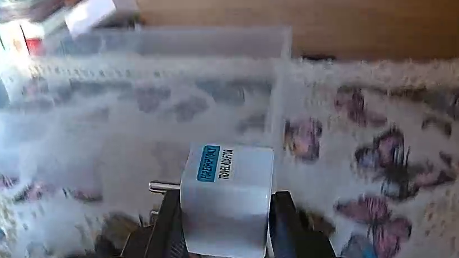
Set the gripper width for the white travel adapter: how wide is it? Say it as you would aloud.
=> three centimetres
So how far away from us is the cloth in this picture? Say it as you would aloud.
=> nineteen centimetres
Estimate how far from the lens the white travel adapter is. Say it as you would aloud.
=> eleven centimetres
